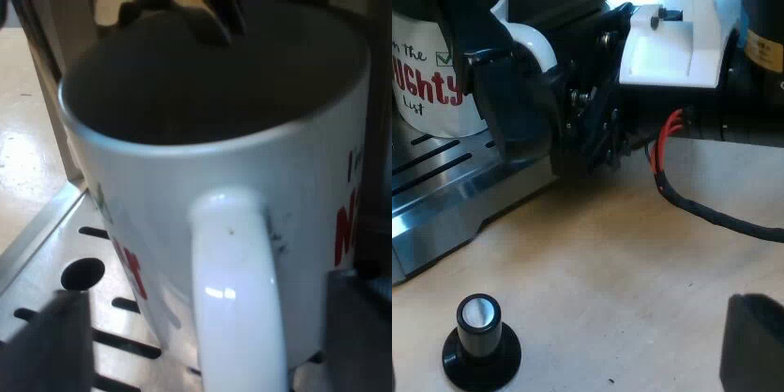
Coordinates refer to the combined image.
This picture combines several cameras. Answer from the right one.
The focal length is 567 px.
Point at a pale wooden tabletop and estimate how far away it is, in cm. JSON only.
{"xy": [627, 258], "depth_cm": 41.6}
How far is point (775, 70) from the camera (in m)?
0.27
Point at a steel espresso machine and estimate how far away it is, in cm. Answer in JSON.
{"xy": [420, 211], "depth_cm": 36.3}
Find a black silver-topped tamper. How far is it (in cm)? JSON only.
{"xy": [479, 344], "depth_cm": 31.8}
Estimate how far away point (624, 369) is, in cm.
36.6
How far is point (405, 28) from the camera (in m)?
0.33
